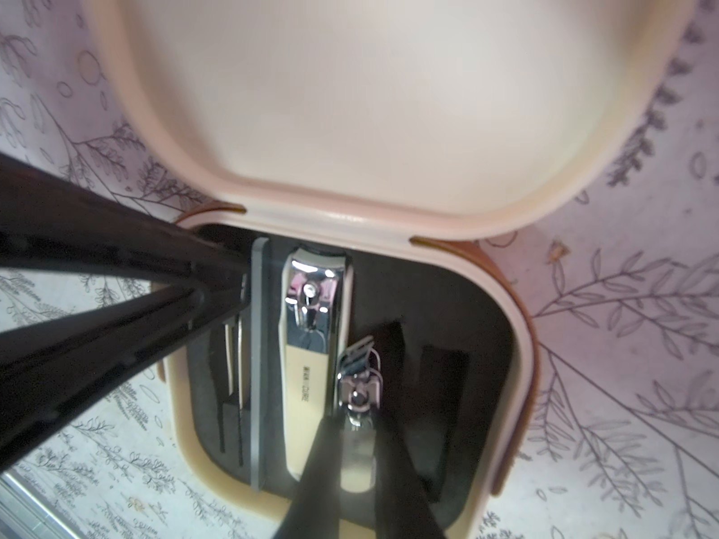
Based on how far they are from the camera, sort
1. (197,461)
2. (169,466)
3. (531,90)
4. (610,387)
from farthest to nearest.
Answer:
1. (169,466)
2. (197,461)
3. (610,387)
4. (531,90)

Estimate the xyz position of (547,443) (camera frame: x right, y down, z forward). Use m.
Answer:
(0.060, 0.052, 0.097)

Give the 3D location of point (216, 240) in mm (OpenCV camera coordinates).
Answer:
(-39, -8, 83)

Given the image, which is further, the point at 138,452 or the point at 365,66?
the point at 138,452

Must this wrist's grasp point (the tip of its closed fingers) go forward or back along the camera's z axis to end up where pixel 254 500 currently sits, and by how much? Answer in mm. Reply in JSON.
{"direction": "forward", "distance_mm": 19}

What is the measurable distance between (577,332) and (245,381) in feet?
0.34

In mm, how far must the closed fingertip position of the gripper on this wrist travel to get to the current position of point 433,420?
24

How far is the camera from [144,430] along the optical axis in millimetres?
150

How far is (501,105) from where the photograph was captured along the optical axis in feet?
0.21

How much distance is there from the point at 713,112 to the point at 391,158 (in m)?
0.07

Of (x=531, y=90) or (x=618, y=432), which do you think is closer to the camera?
(x=531, y=90)

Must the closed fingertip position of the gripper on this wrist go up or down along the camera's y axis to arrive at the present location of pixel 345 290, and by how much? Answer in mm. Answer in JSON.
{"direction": "up", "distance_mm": 44}

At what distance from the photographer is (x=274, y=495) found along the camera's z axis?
11.5 centimetres

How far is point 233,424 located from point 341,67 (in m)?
0.11

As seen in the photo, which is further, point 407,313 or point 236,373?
point 236,373

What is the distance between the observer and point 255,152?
7.3cm

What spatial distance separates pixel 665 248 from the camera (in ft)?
0.24

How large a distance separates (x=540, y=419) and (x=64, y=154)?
185 mm

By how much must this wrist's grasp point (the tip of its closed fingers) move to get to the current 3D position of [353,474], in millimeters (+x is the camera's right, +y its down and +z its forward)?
(-2, 15, 6)

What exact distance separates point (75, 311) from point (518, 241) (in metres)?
0.18

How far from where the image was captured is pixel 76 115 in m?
0.10

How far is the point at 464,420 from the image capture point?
90mm

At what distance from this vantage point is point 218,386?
0.348 ft

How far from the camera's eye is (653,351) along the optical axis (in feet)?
0.27

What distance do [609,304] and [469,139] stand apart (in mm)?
56

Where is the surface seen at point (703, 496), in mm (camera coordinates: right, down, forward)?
(100, 62, 90)

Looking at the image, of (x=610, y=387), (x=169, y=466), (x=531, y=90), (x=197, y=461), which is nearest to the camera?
(x=531, y=90)
